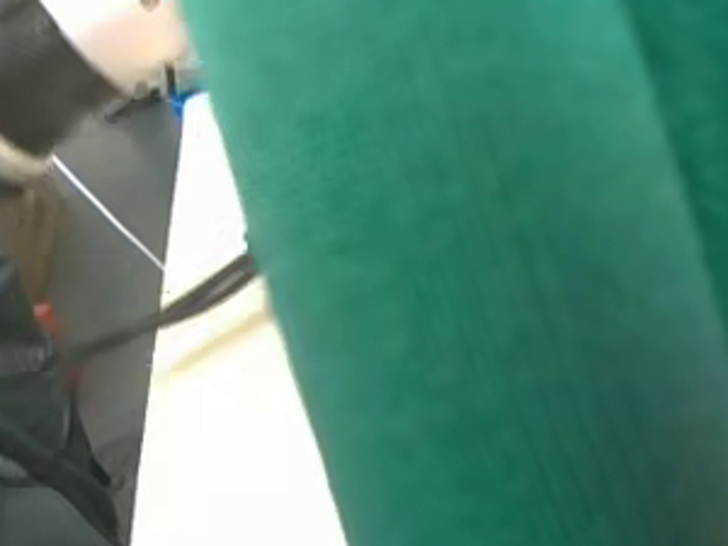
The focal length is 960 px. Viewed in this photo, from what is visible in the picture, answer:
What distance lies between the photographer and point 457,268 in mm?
50

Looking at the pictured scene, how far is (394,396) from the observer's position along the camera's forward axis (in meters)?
0.052

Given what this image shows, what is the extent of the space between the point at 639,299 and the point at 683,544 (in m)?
0.013

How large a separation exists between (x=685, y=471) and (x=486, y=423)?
11mm

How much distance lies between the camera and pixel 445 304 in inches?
1.98

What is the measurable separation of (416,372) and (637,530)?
1.4 centimetres

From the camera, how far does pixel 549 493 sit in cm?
4.9

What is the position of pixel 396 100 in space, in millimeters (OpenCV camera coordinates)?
(2, -9, 52)

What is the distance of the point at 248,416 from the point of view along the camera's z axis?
33.7 centimetres

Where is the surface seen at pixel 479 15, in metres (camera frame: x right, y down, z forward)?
(0.006, -0.014, 0.052)

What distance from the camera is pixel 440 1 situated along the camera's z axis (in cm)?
5.2

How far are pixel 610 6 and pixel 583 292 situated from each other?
0.017 metres

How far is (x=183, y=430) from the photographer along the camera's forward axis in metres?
0.344

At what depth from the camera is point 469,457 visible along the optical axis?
0.050 meters

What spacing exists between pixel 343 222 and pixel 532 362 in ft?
0.041

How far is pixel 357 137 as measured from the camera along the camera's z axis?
5.2 centimetres

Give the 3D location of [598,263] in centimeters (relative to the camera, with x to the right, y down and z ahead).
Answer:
(1.2, -0.1, 5.0)
